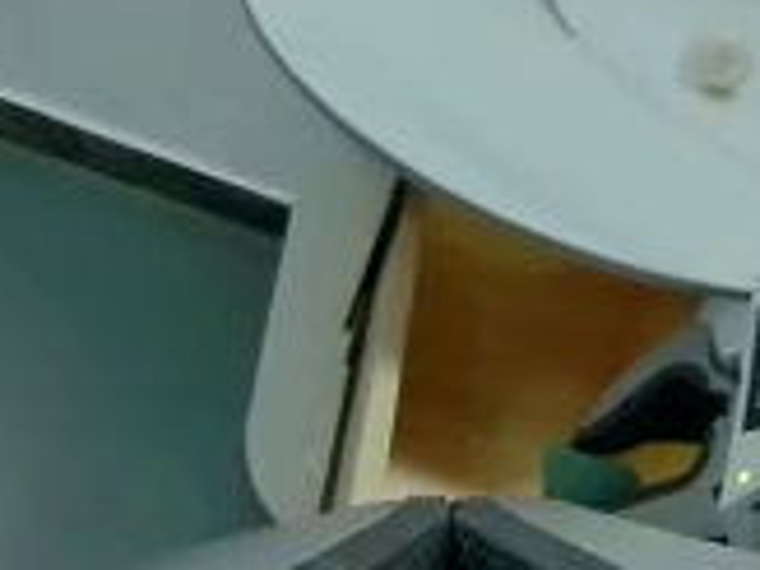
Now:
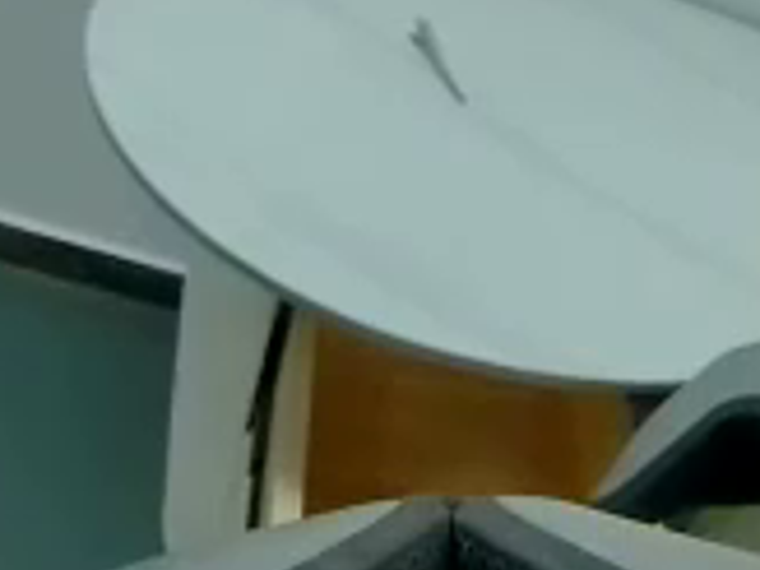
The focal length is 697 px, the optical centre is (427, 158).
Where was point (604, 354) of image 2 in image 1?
[708, 265]
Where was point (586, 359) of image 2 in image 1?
[694, 266]
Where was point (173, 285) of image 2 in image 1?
[279, 213]
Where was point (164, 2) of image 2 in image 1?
out of view
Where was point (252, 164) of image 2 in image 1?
[388, 71]
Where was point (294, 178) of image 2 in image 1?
[425, 86]
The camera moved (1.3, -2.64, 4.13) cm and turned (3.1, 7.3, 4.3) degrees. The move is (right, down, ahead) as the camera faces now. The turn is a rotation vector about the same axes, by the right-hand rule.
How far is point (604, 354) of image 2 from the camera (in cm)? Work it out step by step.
In image 1: (708, 265)
Lens distortion: too large to triangulate
Estimated depth ≈ 29.7 cm
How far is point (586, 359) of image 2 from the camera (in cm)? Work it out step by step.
In image 1: (694, 266)
Lens distortion: too large to triangulate
Estimated depth ≈ 29.0 cm
